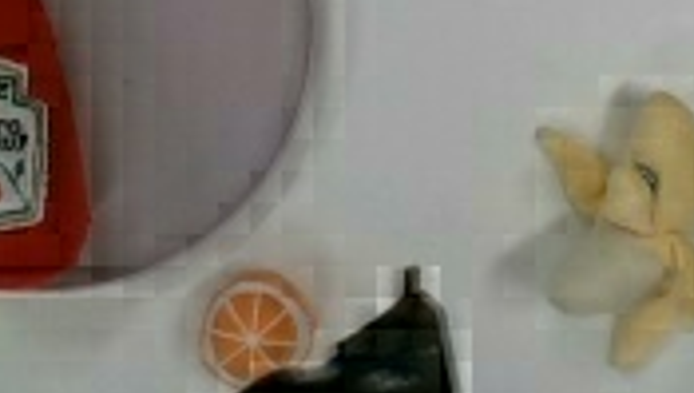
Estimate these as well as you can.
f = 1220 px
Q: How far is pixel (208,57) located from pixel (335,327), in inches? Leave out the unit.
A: 5.6
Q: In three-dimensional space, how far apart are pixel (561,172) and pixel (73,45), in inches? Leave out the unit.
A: 9.5
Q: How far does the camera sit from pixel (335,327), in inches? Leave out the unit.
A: 23.0
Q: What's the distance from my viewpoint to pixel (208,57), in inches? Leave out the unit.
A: 23.2
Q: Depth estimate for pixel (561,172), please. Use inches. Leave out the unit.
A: 22.8
